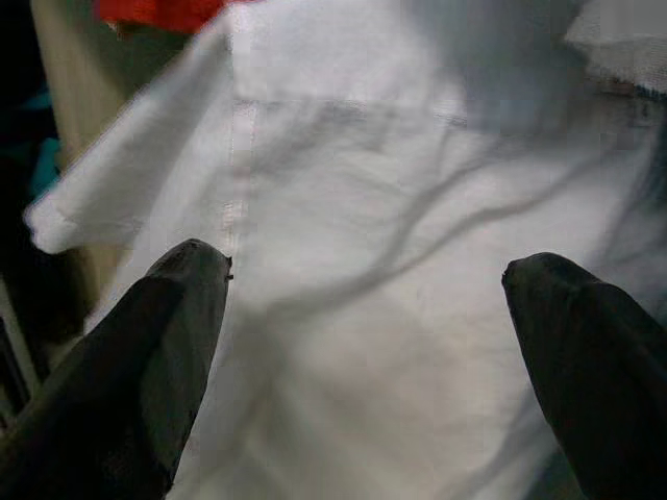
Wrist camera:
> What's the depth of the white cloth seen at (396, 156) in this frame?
0.149 m.
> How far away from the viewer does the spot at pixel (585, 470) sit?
0.072 m.
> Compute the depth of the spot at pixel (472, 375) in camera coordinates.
0.183 m.
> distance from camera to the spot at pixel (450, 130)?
0.149 m.
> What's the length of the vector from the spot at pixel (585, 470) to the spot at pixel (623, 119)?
0.129 m.
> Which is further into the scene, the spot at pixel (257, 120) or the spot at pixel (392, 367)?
The spot at pixel (392, 367).
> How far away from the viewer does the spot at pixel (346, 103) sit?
0.135 m.
